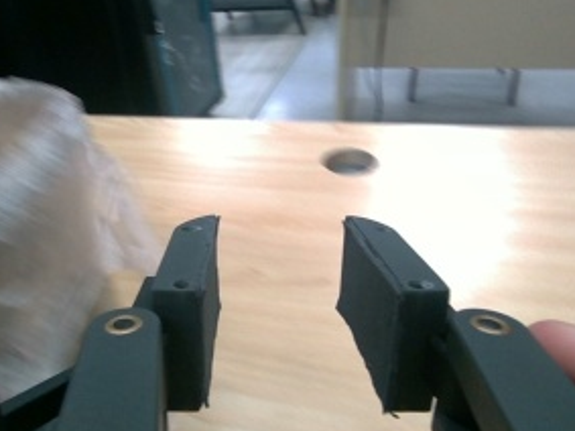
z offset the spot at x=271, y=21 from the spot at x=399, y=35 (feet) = 7
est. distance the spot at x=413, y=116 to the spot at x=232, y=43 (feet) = 5
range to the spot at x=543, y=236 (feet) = 1
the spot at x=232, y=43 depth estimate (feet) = 10
